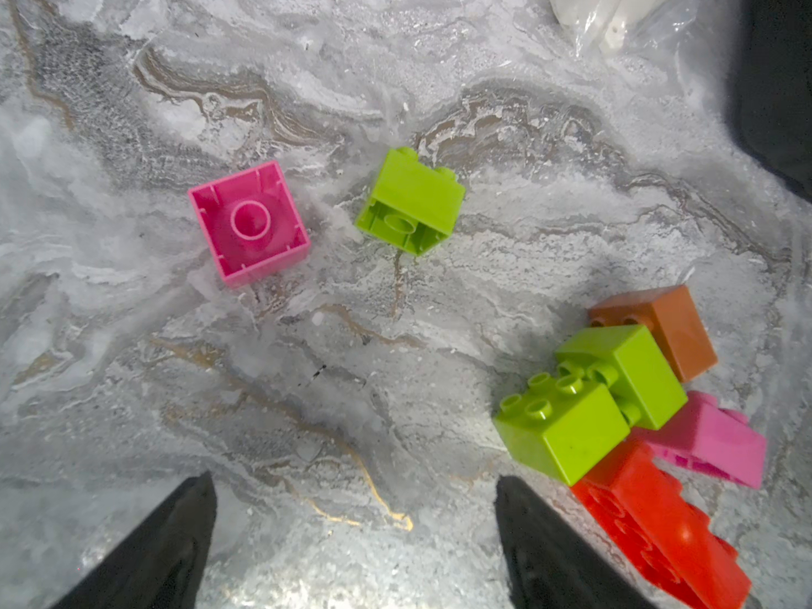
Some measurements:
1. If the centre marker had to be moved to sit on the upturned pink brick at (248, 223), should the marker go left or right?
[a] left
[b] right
a
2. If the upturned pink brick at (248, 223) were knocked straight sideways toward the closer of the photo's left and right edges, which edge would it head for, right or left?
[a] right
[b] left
b
